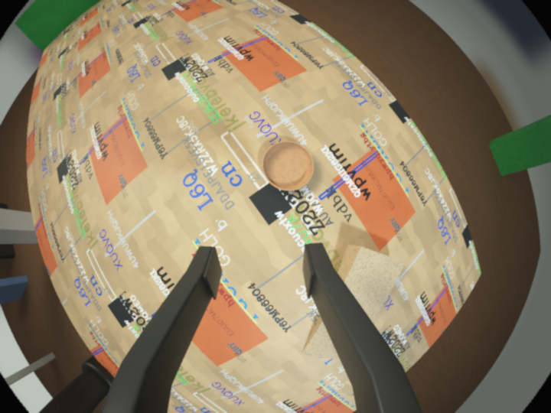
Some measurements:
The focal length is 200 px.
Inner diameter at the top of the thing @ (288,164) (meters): 0.06 metres
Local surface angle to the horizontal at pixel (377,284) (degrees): 12 deg
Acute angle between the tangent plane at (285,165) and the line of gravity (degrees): 90 deg
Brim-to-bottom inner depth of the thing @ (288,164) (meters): 0.01 metres
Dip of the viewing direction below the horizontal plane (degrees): 82 deg
